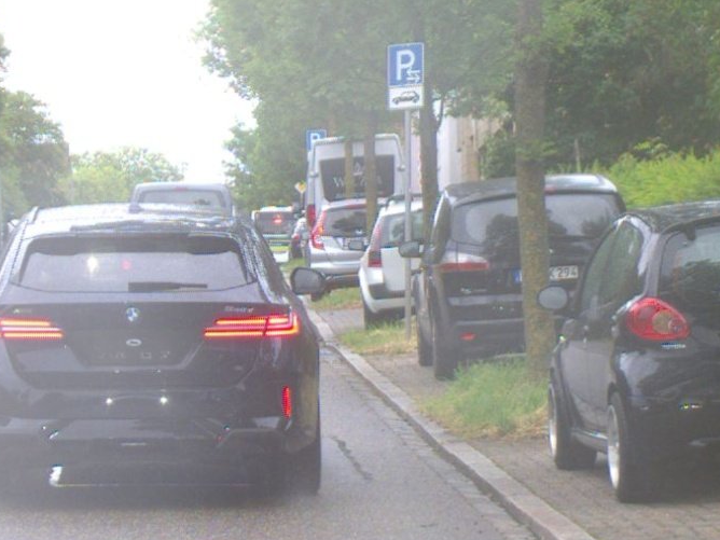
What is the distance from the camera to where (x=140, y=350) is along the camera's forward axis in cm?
1769

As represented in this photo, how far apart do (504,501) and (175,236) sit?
2450 mm

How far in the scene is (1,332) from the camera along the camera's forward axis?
17.8 metres

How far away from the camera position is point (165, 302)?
17715 millimetres

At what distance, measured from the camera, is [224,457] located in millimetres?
17768

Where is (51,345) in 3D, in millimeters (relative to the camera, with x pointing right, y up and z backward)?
(-1477, -361, -17662)

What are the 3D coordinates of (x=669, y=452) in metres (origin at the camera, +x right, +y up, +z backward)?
(1.49, -0.87, -17.87)

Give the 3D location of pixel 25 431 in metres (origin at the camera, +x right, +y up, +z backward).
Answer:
(-1.61, -0.77, -17.75)

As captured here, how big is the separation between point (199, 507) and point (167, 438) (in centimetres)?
38

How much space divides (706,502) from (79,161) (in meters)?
3.50

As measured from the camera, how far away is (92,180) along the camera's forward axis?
58.0ft

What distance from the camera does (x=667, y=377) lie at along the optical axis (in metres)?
17.8

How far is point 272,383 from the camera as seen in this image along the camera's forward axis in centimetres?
1776

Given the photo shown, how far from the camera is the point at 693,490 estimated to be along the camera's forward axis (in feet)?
59.0

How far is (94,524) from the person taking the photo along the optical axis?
58.0 feet

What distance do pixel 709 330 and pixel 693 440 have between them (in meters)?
0.53

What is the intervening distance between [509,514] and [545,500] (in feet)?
0.73

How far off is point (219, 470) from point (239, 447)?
0.17 meters
